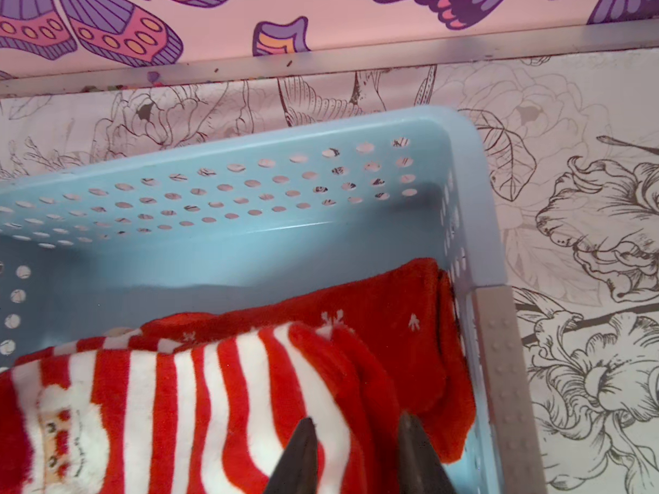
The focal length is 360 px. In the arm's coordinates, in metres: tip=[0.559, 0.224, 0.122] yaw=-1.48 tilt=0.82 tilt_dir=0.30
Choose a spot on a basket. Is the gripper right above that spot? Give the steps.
Basket: at (10, 268)
Going straight down, the gripper lands at: (400, 405)
Offset right in the image ~ -0.234 m
Offset up in the image ~ 0.070 m
Image right, in the arm's axes = (cos(yaw), sin(yaw)) = (cos(-1.48), sin(-1.48)) = (0.091, -0.996)
Image up, in the arm's axes = (-sin(yaw), cos(yaw)) = (0.996, 0.091)
Move = offset right * image right + offset up * image up = -0.234 * (0.091, -0.996) + 0.070 * (0.996, 0.091) = (0.048, 0.239) m
Target = tip + move = (0.559, 0.224) + (0.048, 0.239) = (0.607, 0.463) m
Distance to move = sqrt(0.048**2 + 0.239**2) = 0.244 m
Lined up (within 0.02 m)? 0.244 >= 0.02, so no
